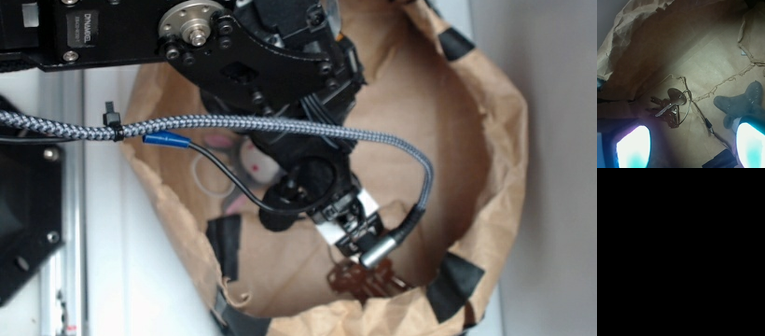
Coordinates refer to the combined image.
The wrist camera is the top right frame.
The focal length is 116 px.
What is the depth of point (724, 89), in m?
0.162
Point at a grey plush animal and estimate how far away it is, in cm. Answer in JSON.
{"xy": [742, 103], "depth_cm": 13.2}
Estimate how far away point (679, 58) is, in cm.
18.4
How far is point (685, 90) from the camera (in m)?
0.177
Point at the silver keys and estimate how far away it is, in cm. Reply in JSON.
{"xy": [670, 105], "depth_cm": 18.1}
